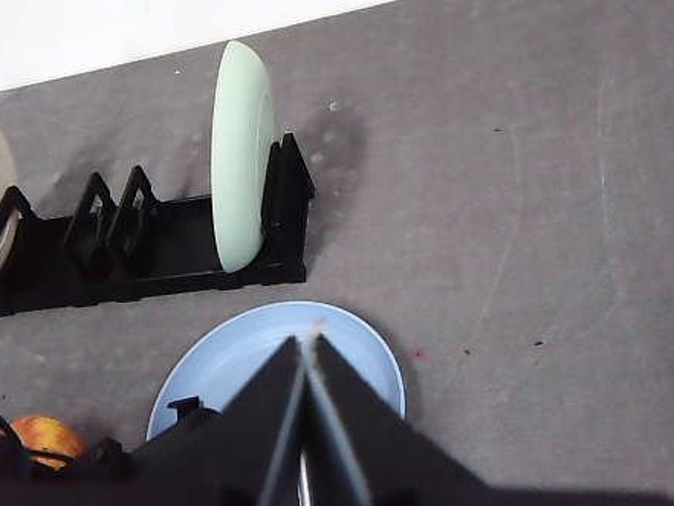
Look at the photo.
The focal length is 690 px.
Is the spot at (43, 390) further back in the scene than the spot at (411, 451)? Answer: yes
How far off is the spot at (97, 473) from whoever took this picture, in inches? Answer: 12.9 inches
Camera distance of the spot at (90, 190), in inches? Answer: 25.9 inches
